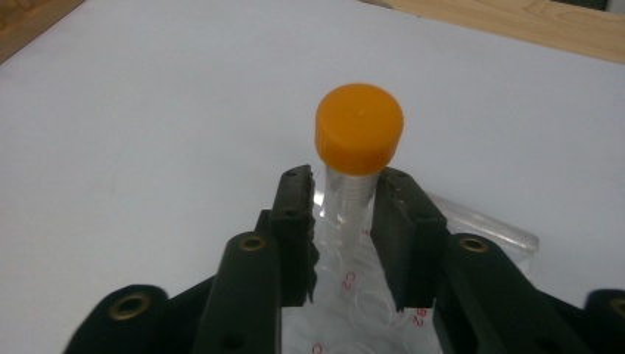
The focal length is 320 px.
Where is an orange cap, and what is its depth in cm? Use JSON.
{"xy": [358, 111], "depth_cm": 6.2}
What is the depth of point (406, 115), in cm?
22.4
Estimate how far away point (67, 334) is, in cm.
16.7
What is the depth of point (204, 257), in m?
0.182
